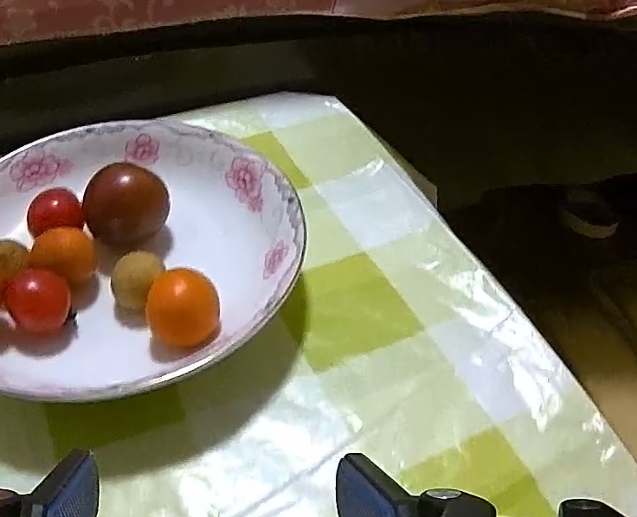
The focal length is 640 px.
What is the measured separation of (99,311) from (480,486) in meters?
0.177

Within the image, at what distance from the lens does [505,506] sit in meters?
0.221

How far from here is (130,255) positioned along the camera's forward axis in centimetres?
26.9

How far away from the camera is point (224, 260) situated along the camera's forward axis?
29.7 cm

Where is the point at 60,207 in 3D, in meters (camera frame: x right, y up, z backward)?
(-0.122, 0.025, -0.287)

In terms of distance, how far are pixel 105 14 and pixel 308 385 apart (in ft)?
0.832

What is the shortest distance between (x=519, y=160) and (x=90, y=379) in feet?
1.349

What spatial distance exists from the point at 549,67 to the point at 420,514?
463mm

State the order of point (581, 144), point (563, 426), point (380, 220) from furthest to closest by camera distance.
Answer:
point (581, 144)
point (380, 220)
point (563, 426)

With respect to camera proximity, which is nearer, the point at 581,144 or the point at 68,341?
the point at 68,341

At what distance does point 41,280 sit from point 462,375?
0.182m

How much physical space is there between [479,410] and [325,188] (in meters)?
0.154

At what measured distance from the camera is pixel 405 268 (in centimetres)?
30.8

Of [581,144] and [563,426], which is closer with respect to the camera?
[563,426]

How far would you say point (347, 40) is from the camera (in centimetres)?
40.9

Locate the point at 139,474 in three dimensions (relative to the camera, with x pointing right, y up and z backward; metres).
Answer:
(-0.066, -0.081, -0.224)

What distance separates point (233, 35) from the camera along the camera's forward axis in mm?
387

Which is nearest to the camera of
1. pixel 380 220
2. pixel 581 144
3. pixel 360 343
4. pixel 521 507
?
pixel 521 507

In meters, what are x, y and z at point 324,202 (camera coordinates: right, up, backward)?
(0.004, 0.030, -0.343)

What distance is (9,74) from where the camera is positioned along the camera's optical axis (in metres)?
0.347

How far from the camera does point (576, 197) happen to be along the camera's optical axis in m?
0.831

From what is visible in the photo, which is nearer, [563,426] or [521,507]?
[521,507]

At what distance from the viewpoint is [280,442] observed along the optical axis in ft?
0.785
